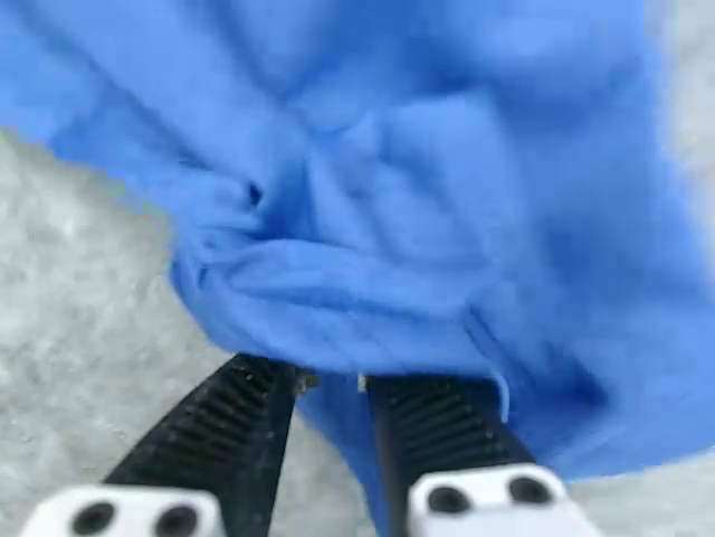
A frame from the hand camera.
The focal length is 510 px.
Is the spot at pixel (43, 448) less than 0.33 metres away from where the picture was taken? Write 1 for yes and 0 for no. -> 1
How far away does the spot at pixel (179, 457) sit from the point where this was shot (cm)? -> 8.5 centimetres
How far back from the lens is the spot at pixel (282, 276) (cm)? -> 11.6 centimetres
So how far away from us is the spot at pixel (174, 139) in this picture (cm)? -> 11.7 centimetres
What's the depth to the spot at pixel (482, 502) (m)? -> 0.074 metres
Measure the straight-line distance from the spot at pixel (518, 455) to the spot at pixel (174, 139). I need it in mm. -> 97 millimetres
